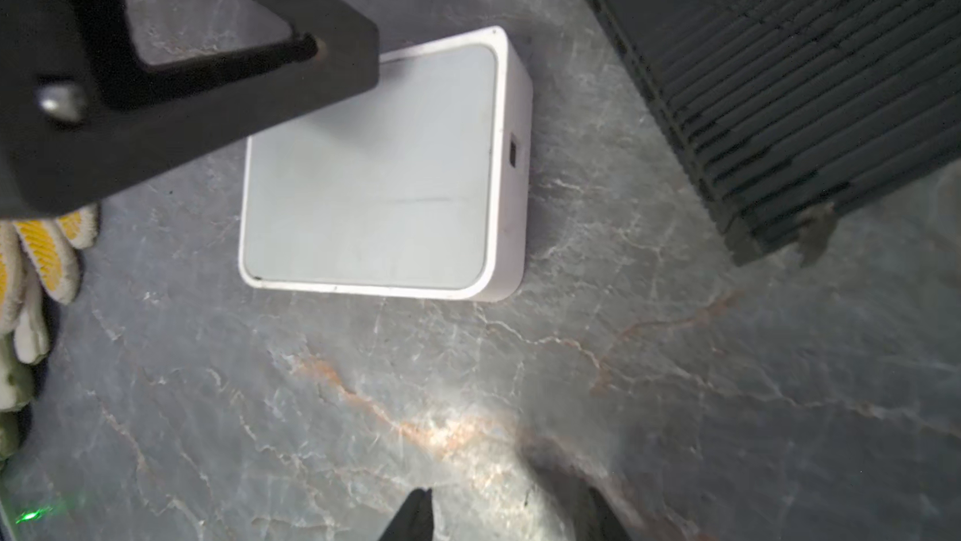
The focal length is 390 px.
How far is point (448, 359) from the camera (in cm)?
13.0
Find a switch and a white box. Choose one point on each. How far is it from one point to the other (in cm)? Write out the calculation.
Switch: at (810, 77), depth ≈ 7.2 cm
White box: at (375, 185), depth ≈ 11.7 cm
Offset across the image ≈ 9.6 cm
Depth offset = 11.7 - 7.2 = 4.5 cm
Distance = sqrt(offset across the image^2 + depth offset^2) = sqrt(9.6^2 + 4.5^2) = 10.6 cm
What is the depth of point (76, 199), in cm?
7.6
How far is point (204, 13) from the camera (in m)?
0.197
